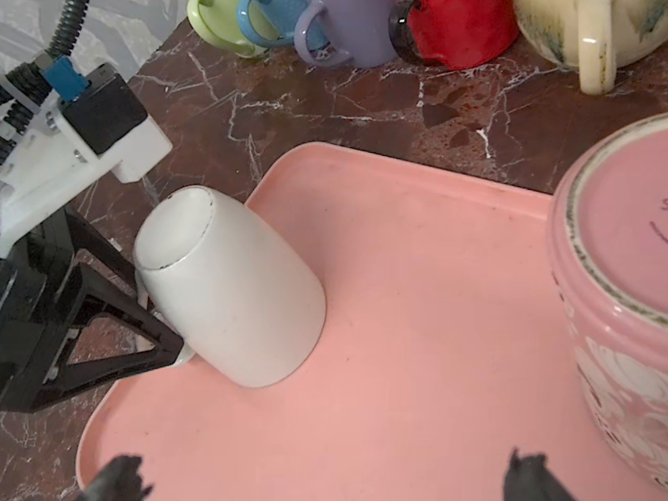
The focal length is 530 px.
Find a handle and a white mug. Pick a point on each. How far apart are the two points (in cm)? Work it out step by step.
Handle: pixel (597, 1), depth ≈ 28.3 cm
White mug: pixel (227, 278), depth ≈ 28.4 cm
Offset in the image plane ≈ 24.0 cm
Depth offset = 28.4 − 28.3 = 0.1 cm
Straight-line distance = √(offset in the image plane² + depth offset²) = √(24.0² + 0.1²) = 24.0 cm
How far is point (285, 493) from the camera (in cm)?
27.8
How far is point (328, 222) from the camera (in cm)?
38.1
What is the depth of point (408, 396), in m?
0.280
